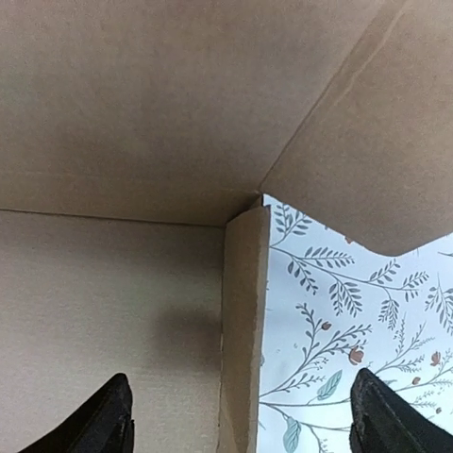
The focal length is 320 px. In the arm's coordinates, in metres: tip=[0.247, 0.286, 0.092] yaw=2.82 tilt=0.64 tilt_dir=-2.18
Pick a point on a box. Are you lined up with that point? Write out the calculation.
Box: at (381, 115)
Going straight down, the gripper lands at: (210, 345)
Error right in the picture ≈ 0.027 m
Error up in the picture ≈ 0.072 m
Picture right, in the arm's axes = (cos(yaw), sin(yaw)) = (cos(2.82), sin(2.82)) = (-0.949, 0.316)
Picture up, in the arm's axes = (-sin(yaw), cos(yaw)) = (-0.316, -0.949)
Move = error right × picture right + error up × picture up = 0.027 × (-0.949, 0.316) + 0.072 × (-0.316, -0.949) = (-0.048, -0.060) m
Target = tip + move = (0.247, 0.286) + (-0.048, -0.060) = (0.199, 0.226) m
Distance to move = √((-0.048)² + (-0.060)²) = 0.077 m
Lined up (within 0.02 m)? 0.077 ≥ 0.02, so no
